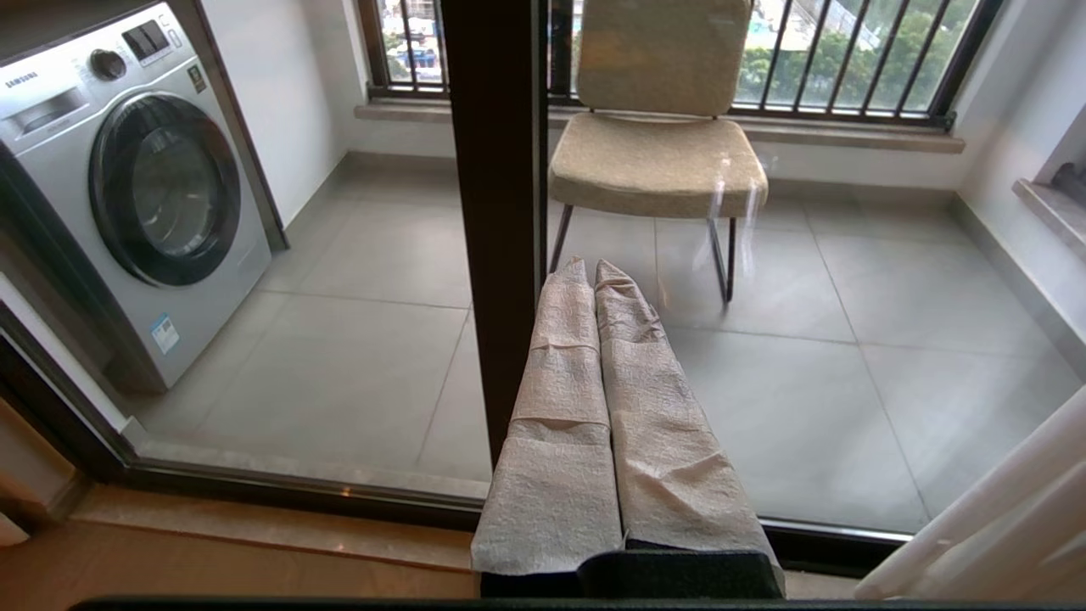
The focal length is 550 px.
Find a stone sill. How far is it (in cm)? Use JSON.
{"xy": [838, 137], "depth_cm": 187.0}
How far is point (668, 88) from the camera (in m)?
1.67
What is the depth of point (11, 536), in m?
1.18
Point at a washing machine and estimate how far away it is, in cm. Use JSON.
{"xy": [114, 137], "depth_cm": 118.9}
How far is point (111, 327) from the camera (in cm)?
131.5
